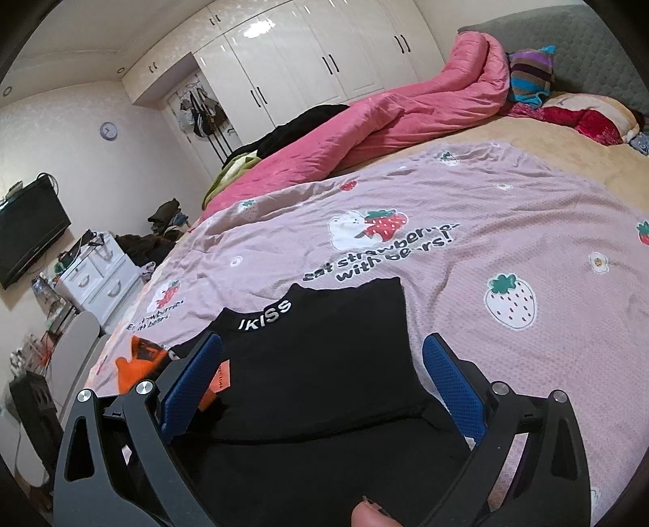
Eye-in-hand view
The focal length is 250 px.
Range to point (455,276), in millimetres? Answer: approximately 271 millimetres
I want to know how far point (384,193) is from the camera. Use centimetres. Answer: approximately 52.7 centimetres
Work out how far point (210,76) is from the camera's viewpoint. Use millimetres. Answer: approximately 1869 millimetres
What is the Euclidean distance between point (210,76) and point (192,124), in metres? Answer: approximately 0.908 metres
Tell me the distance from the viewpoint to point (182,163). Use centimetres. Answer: approximately 277.2 centimetres
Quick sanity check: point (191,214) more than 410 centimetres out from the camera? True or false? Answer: false
